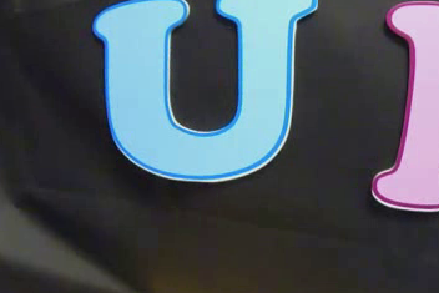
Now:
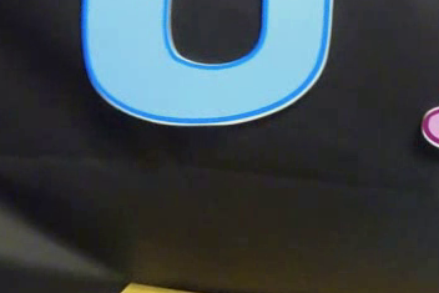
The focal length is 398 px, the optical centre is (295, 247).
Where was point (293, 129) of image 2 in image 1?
[266, 186]
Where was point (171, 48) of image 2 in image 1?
[171, 116]
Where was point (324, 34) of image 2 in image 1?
[287, 107]
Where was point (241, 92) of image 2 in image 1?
[224, 156]
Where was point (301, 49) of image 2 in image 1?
[269, 121]
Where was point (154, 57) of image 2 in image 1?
[158, 123]
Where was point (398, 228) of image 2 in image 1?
[361, 272]
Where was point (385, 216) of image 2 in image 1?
[349, 261]
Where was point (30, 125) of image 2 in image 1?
[68, 168]
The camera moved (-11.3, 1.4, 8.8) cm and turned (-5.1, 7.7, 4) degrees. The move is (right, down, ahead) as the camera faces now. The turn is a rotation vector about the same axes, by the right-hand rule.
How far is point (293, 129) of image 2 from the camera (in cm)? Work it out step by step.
Same point in image 1: (266, 186)
Lens distortion: too large to triangulate
Depth ≈ 42.0 cm
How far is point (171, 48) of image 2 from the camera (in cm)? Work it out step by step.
Same point in image 1: (171, 116)
Lens distortion: too large to triangulate
Depth ≈ 35.9 cm
